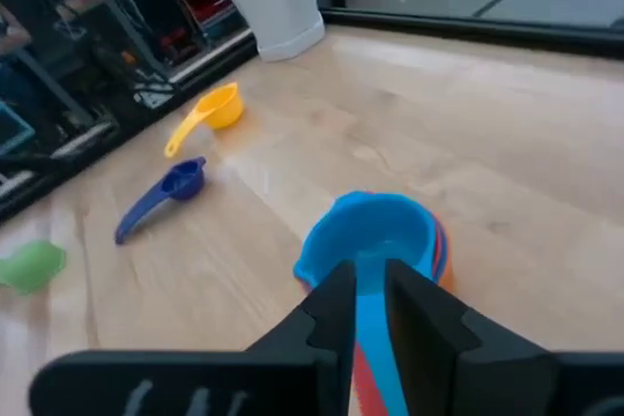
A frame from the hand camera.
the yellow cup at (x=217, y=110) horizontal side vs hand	left
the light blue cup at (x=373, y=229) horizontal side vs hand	right
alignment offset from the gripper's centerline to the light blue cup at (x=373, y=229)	1.4 cm to the right; 3.2 cm down
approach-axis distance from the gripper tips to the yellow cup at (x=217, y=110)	40.6 cm
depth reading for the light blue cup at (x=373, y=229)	22.0 cm
